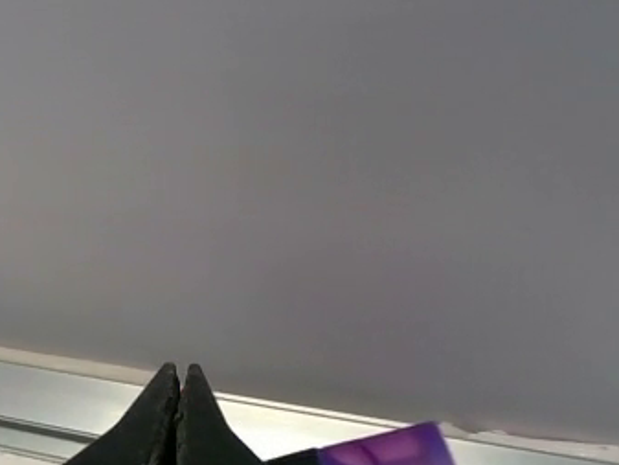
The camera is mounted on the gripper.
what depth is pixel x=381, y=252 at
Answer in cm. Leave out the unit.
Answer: 17.9
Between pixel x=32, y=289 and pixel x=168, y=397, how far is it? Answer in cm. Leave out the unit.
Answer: 11.2
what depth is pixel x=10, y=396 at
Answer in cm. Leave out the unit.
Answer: 22.9
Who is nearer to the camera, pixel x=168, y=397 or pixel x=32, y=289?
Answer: pixel x=168, y=397
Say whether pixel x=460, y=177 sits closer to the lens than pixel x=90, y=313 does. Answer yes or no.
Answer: yes
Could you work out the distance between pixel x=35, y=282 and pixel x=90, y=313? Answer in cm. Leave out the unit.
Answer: 1.9
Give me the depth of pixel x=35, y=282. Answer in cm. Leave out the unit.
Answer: 21.2
